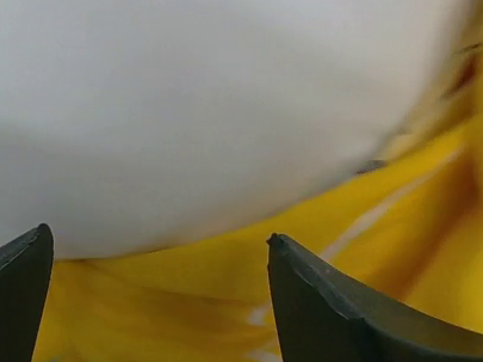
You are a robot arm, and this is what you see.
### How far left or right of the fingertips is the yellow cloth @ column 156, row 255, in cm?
0.3 cm to the left

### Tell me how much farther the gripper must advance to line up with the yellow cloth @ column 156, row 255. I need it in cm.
About 1.9 cm

